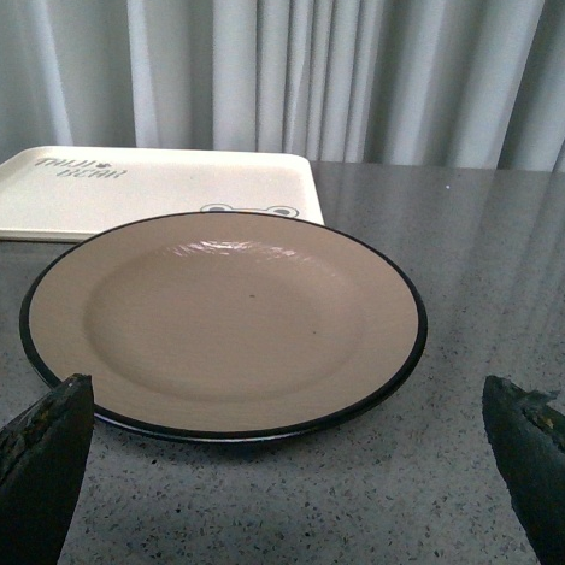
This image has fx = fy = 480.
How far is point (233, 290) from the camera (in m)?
0.331
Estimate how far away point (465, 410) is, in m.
0.263
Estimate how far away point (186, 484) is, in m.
0.218
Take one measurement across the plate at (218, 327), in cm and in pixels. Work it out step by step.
True span ≈ 20.6 cm
Edges: (21, 327), (425, 327)
Span in pixels = 425 - 21 = 404 px
